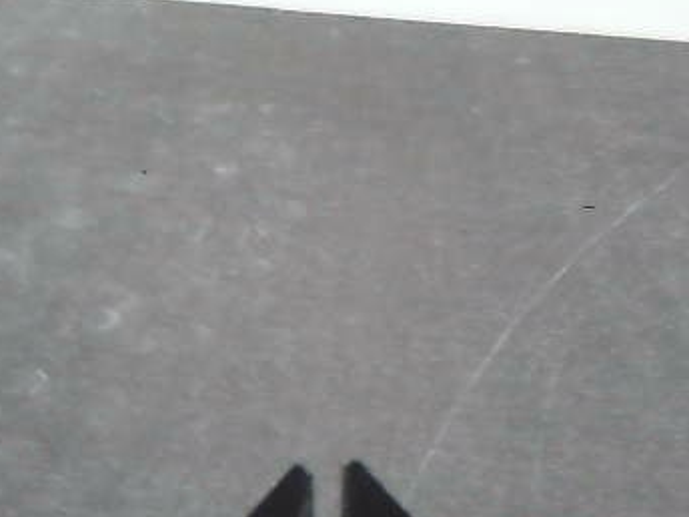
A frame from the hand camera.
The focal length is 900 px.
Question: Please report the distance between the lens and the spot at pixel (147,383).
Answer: That's 12.5 in.

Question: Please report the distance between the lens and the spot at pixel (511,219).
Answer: That's 17.7 in.

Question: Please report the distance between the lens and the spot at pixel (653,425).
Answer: That's 12.8 in.

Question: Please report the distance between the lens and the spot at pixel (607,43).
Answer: That's 28.2 in.

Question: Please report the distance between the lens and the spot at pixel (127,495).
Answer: That's 10.7 in.

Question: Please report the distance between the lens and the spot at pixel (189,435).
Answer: That's 11.7 in.

